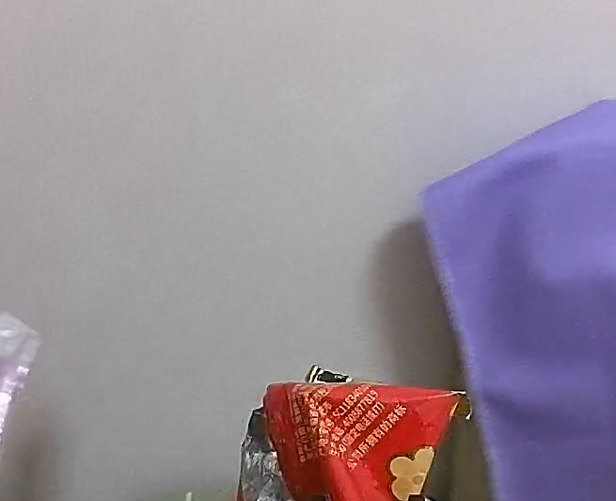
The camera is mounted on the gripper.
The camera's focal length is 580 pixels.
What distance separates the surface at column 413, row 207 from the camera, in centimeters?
30.5 centimeters
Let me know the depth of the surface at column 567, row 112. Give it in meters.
0.285 meters
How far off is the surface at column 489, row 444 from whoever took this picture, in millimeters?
274 millimeters
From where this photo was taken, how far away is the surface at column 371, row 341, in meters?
0.330 meters
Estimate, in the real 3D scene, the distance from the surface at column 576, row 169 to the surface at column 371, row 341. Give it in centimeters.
14.9 centimeters
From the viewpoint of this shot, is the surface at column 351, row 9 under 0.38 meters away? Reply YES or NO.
YES
